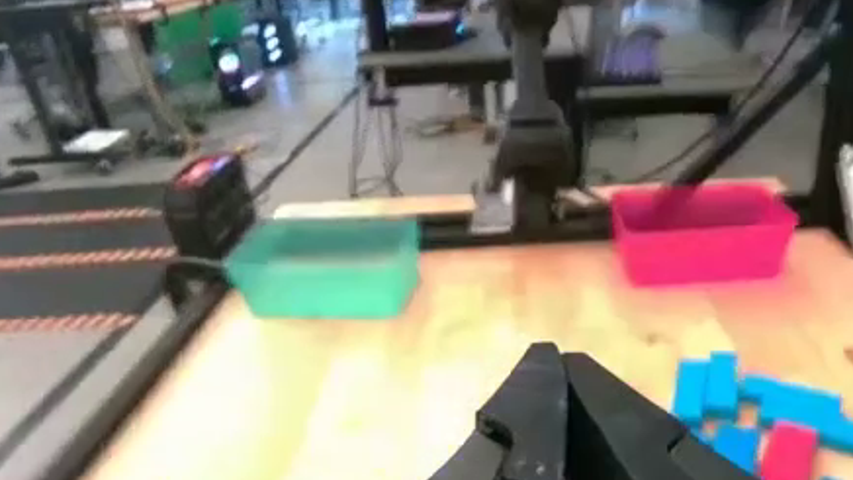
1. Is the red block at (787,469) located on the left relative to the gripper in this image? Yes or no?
no
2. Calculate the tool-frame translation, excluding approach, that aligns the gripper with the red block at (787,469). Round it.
18 cm right, 22 cm down
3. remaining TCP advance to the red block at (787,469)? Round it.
26 cm
